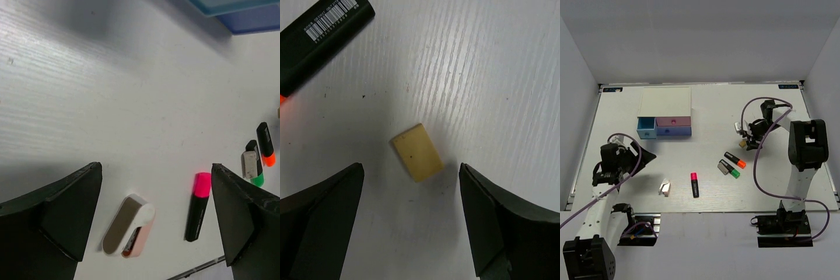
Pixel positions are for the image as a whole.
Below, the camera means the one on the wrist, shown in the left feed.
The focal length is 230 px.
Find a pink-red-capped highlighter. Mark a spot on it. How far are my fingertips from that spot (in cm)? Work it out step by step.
Where the fingertips would meet: at (155, 168), depth ≈ 14.9 cm
Pink-red-capped highlighter: at (197, 205), depth ≈ 32.9 cm
Ahead = object depth - fingertip depth = 32.9 - 14.9 = 18.0 cm
Right of the fingertips ≈ 5.4 cm
Down from the fingertips ≈ 7.4 cm
Straight-line distance = √(ahead² + right² + down²) = √(18.0² + 5.4² + 7.4²) = 20.2 cm
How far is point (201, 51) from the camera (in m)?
0.284
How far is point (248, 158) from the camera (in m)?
0.407
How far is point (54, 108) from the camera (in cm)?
18.2
